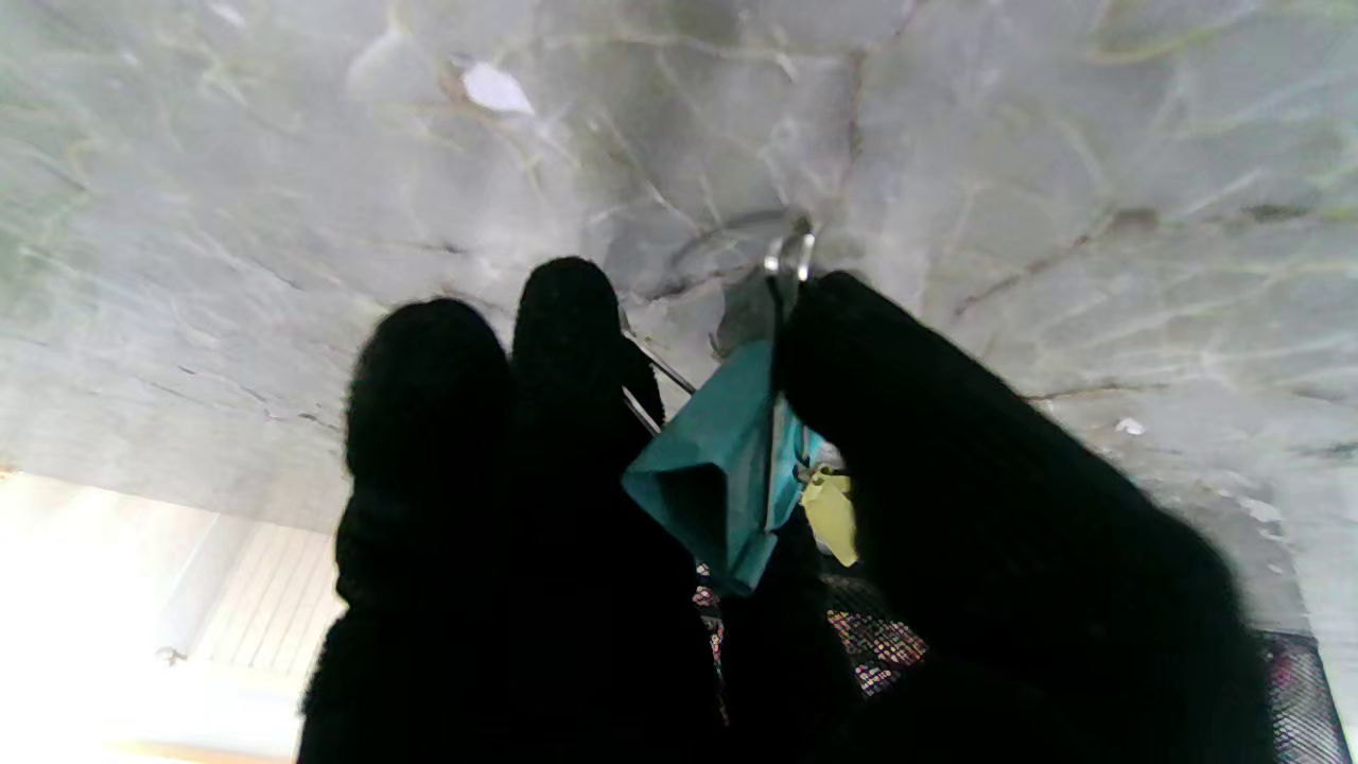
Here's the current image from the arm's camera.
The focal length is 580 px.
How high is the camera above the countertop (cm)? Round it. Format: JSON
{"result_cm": 7}
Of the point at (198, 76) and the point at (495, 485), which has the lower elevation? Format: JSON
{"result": "point at (198, 76)"}
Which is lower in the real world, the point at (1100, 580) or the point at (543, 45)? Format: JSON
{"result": "point at (543, 45)"}
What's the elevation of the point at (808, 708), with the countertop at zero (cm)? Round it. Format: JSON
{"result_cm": 7}
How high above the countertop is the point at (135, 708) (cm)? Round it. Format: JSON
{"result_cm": 15}
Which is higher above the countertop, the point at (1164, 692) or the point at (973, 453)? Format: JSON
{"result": "point at (1164, 692)"}
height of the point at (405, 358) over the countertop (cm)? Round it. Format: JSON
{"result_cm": 4}
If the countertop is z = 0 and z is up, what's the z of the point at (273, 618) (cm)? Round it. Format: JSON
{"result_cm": 7}
